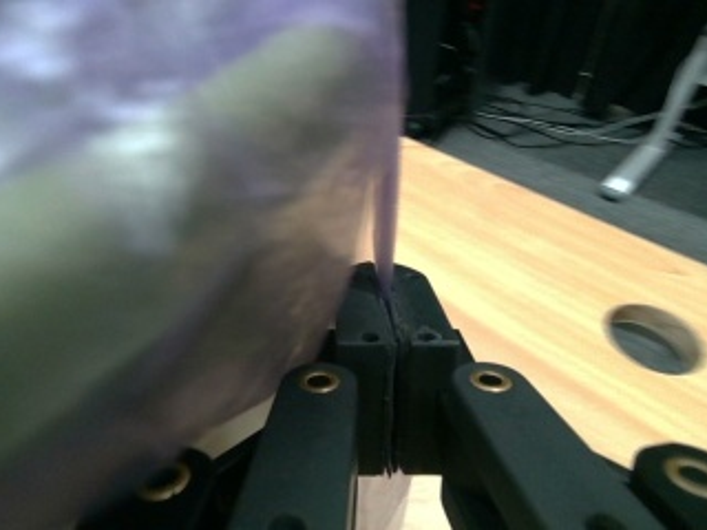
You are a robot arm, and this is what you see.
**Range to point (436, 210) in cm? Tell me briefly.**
It's roughly 35.2 cm from the lens.

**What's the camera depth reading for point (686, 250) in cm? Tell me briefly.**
I'd say 130.3 cm.

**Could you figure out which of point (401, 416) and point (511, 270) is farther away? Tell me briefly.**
It would be point (511, 270).

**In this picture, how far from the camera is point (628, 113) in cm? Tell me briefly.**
Point (628, 113) sits about 177.7 cm away.

